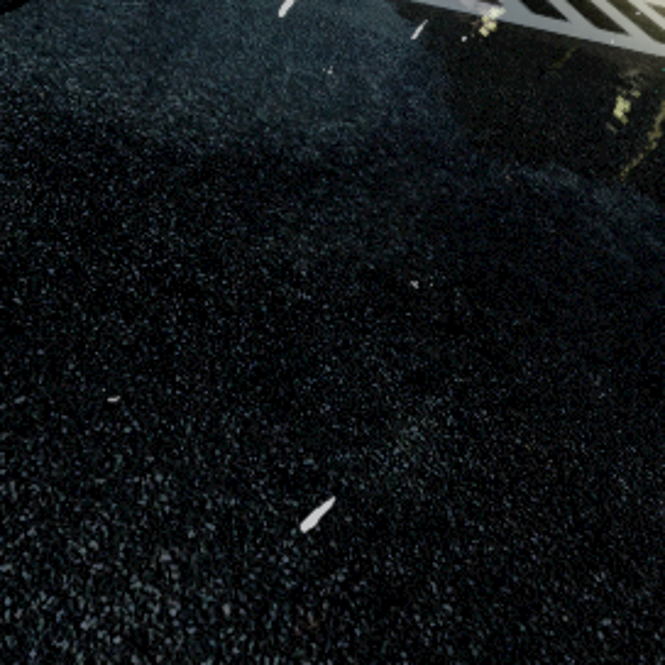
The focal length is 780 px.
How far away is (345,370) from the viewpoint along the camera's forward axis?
157 inches

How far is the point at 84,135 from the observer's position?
4724 mm

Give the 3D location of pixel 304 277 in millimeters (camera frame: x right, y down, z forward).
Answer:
(-153, -336, 4406)

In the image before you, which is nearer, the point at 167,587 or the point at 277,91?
the point at 167,587

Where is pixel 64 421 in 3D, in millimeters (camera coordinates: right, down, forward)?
(-1081, 331, 3321)

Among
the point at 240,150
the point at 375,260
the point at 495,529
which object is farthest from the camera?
the point at 240,150

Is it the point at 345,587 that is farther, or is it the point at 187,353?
the point at 187,353

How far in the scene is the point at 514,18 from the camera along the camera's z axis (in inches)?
359

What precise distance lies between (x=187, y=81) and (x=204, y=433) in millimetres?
3126

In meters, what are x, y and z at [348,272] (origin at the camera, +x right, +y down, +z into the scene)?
(0.10, -0.38, 4.56)

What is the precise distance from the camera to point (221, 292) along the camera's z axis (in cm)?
412

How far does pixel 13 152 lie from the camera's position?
174 inches

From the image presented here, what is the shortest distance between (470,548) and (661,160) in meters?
5.20

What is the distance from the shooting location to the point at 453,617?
3246 millimetres

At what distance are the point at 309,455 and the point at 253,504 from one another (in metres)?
0.36

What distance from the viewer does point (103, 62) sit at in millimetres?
5413

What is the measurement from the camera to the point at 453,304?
15.2 feet

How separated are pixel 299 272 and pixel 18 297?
1471 mm

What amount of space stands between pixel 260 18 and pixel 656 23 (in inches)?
287

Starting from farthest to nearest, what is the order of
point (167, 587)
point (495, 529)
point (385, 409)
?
1. point (385, 409)
2. point (495, 529)
3. point (167, 587)

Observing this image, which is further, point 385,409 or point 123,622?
point 385,409

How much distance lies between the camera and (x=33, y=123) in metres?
4.66

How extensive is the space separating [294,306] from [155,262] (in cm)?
77
